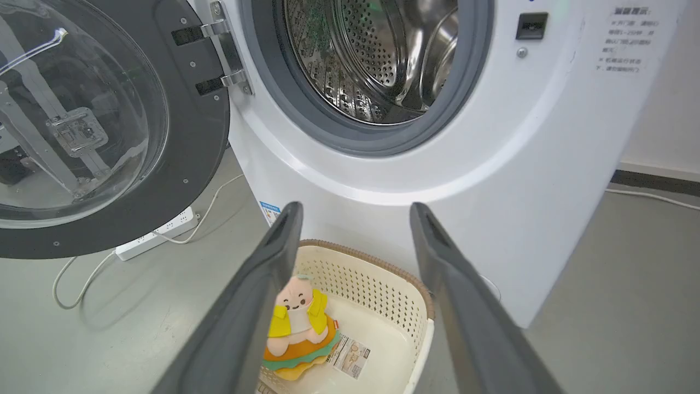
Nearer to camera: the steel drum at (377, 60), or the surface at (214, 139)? The surface at (214, 139).
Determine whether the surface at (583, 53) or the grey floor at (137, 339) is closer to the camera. The surface at (583, 53).
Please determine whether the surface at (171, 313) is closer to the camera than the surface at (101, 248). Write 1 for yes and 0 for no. 0
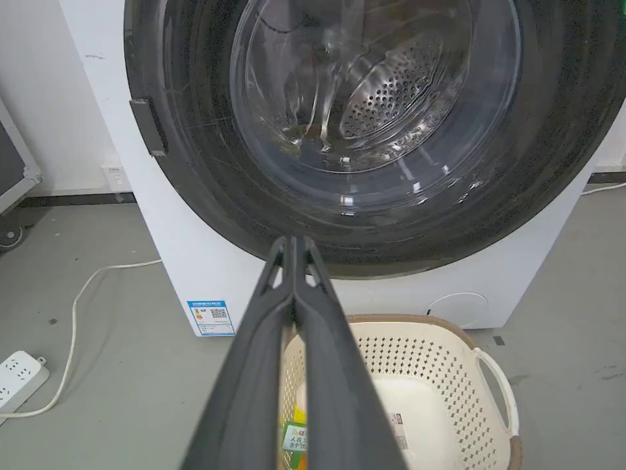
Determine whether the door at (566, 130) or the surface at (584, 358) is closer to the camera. The door at (566, 130).
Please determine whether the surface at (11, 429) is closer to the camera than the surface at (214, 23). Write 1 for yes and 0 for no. 0
